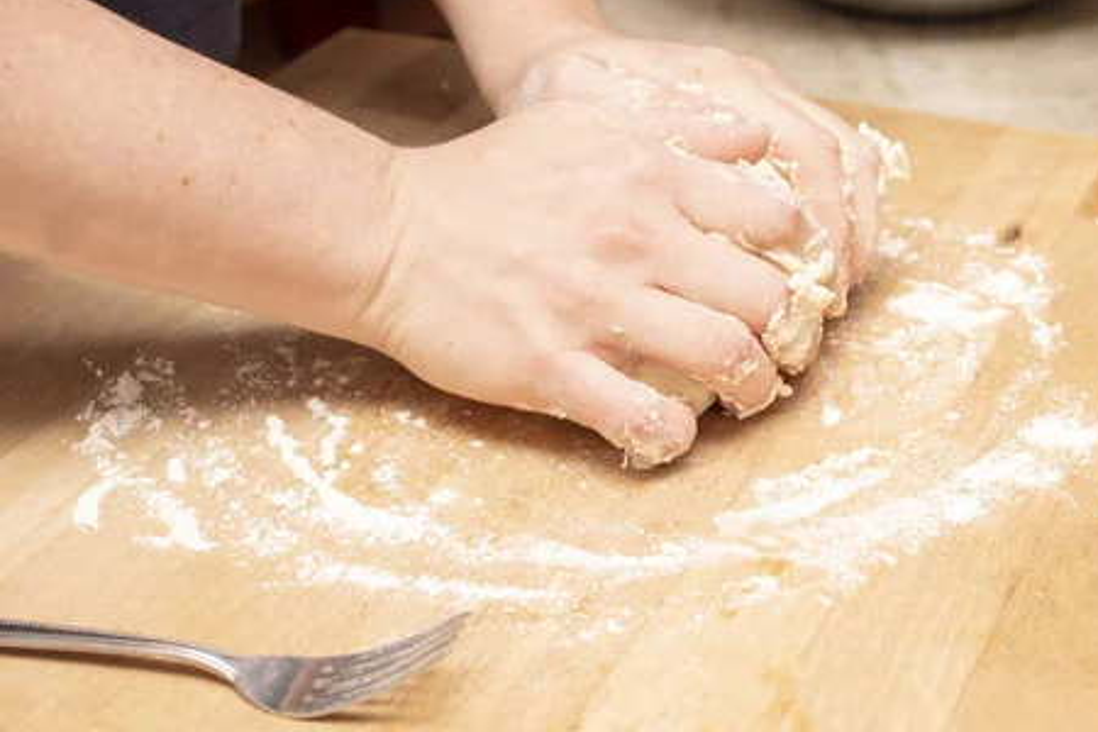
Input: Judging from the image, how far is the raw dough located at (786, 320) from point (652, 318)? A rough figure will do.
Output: ~5cm
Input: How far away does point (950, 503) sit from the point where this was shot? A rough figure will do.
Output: ~99cm
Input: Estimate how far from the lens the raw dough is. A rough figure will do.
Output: ~103cm
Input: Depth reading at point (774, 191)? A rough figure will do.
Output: ~105cm
